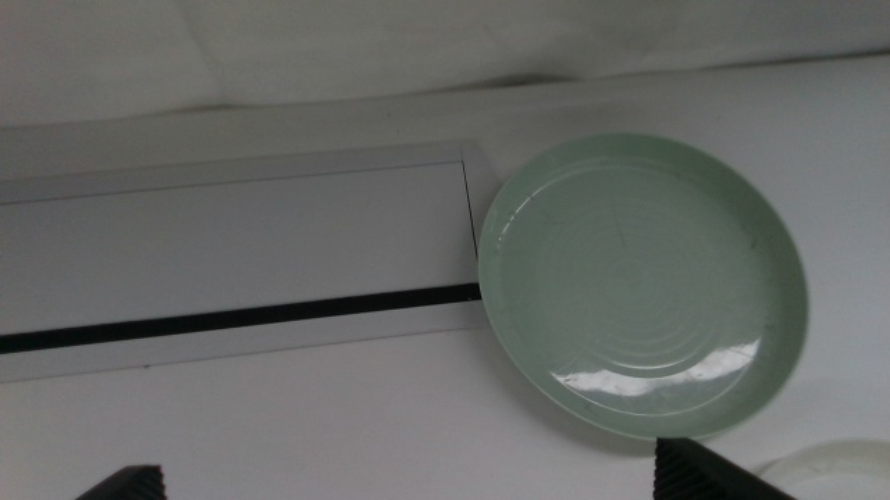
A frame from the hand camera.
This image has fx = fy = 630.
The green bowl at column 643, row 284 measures 190 mm across.
